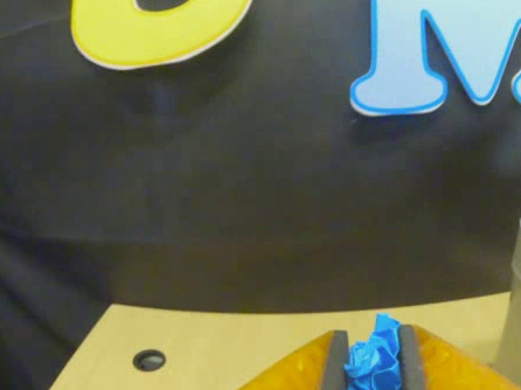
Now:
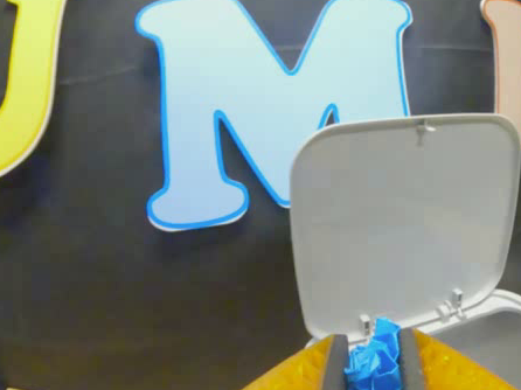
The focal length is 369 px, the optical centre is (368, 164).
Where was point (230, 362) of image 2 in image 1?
[387, 262]
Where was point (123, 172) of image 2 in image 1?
[319, 61]
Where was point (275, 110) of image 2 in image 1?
[475, 17]
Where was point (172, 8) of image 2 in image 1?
out of view
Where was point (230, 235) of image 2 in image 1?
[422, 125]
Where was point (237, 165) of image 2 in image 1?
[439, 59]
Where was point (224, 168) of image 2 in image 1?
[427, 61]
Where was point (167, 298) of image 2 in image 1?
[346, 188]
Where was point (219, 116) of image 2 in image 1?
[425, 15]
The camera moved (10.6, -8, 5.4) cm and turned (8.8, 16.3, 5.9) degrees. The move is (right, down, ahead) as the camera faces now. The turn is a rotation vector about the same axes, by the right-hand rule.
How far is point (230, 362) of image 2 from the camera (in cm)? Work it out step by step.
Same point in image 1: (387, 262)
Lens distortion: too large to triangulate
Estimated depth ≈ 44.9 cm
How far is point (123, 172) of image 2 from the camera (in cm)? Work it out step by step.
Same point in image 1: (319, 61)
Lens distortion: too large to triangulate
Estimated depth ≈ 38.0 cm
